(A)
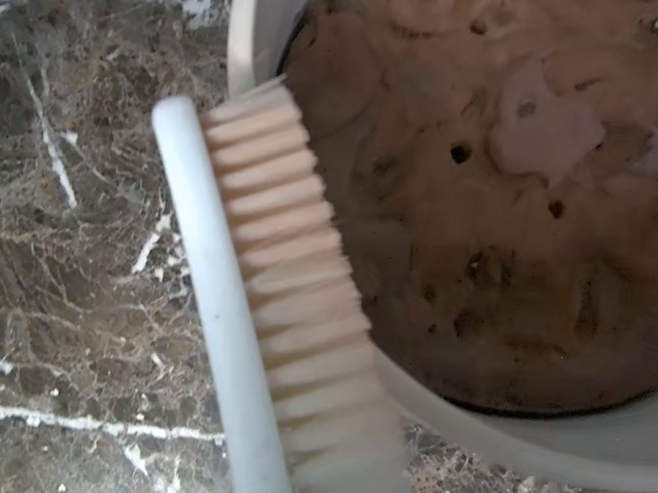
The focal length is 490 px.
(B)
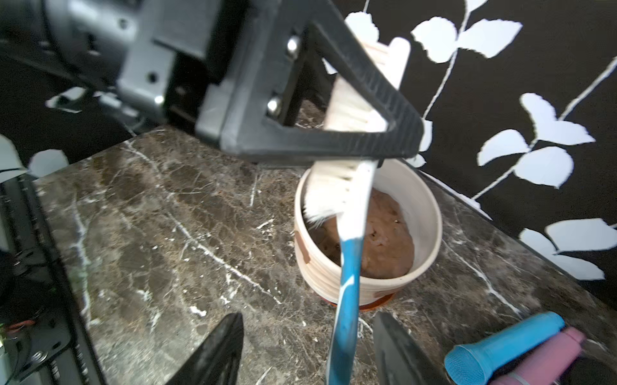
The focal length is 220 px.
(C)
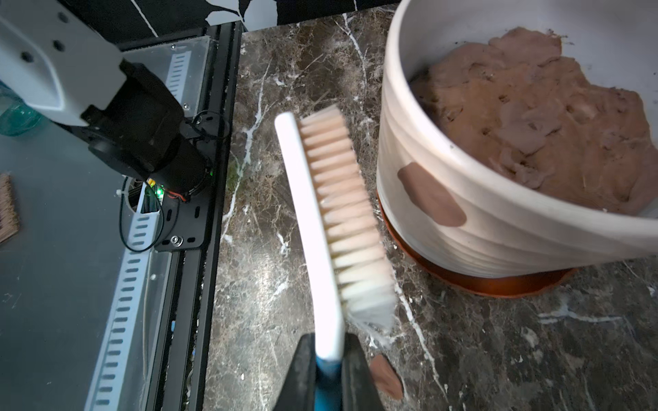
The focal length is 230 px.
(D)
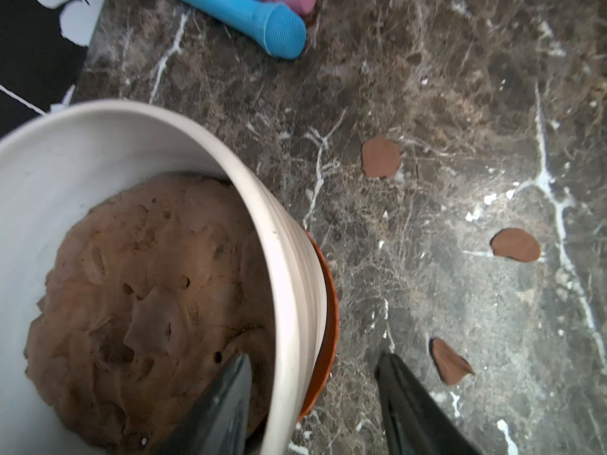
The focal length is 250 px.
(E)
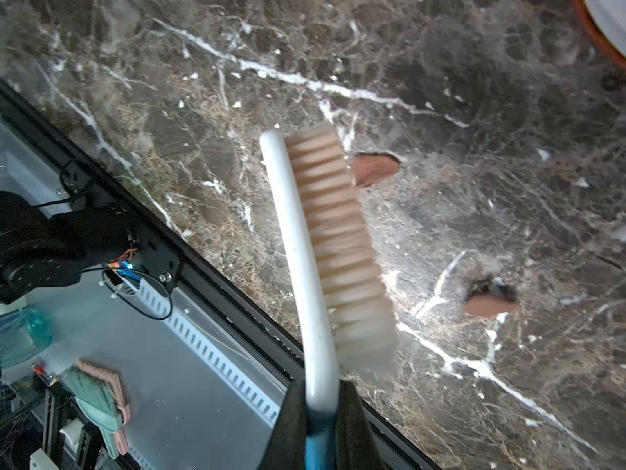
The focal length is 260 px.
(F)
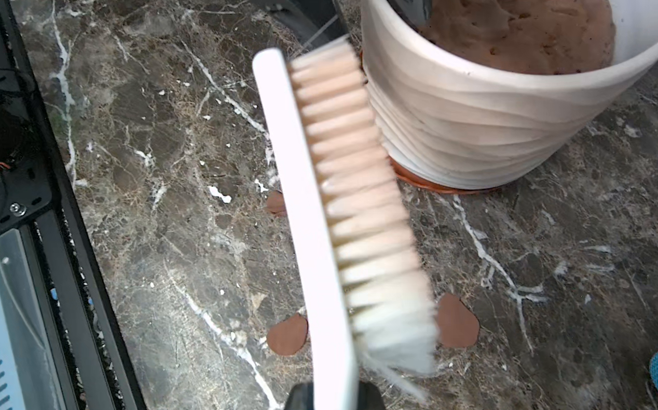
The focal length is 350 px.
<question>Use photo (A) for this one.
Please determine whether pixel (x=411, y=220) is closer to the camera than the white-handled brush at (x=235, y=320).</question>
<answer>No.</answer>
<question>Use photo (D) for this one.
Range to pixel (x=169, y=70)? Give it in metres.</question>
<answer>0.349</answer>
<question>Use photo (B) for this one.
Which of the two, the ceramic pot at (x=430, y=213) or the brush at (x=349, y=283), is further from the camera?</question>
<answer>ceramic pot</answer>
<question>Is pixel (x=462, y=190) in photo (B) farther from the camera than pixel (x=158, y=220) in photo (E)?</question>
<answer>Yes.</answer>
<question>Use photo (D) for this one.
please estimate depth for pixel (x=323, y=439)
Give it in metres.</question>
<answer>0.238</answer>
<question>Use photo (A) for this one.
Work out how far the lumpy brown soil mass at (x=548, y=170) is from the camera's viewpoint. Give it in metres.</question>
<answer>0.192</answer>
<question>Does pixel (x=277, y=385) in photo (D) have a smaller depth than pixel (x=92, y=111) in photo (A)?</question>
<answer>Yes.</answer>
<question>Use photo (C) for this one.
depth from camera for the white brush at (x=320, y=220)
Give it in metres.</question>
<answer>0.086</answer>
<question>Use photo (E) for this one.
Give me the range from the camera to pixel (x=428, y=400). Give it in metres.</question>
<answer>0.249</answer>
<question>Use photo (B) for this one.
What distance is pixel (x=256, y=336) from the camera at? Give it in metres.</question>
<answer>0.348</answer>
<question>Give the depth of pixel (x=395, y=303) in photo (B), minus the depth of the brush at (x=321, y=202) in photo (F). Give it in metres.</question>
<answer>0.305</answer>
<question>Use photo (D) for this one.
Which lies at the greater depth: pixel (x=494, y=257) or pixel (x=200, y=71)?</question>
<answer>pixel (x=200, y=71)</answer>
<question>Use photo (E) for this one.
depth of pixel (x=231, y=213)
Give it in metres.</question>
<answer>0.286</answer>
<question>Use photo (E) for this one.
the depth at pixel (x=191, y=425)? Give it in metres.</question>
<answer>0.417</answer>
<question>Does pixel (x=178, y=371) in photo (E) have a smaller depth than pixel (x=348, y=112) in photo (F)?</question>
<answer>No.</answer>
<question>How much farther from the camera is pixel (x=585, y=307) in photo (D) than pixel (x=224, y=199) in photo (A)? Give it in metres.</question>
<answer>0.117</answer>
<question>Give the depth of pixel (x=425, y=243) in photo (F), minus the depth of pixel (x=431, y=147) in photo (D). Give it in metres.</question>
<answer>0.078</answer>
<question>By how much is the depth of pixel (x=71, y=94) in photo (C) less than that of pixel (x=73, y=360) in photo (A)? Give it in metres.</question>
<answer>0.108</answer>
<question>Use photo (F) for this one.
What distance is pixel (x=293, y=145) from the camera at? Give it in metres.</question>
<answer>0.091</answer>
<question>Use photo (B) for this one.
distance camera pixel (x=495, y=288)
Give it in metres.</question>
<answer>0.421</answer>
